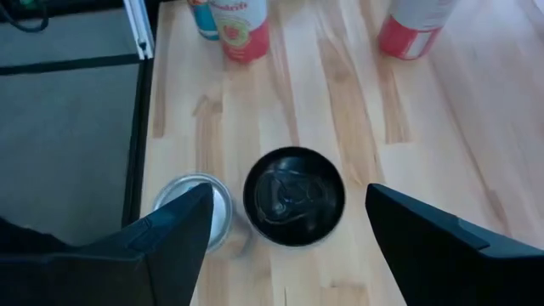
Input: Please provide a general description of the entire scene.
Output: The view looks down on a pale work surface, with the dark jaws of a gripper entering from the lower left and lower right. A round black-interior container and a silvery, round-rimmed container stand near the centre, while several colourful containers are partly visible along the top edge. A grey area with dark framing lies to the left.
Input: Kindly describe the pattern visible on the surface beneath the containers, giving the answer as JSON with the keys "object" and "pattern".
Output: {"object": "tabletop", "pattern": "joined strips with light and darker brown grain"}
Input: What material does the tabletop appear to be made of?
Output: The tabletop appears to be made of light-coloured wood.
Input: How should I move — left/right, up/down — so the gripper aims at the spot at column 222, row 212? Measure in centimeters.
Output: Left 4.1 cm / down 4.1 cm.
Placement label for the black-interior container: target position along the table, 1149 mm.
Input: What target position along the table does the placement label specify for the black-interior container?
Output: The placement label specifies a target position of 1149 mm along the table.
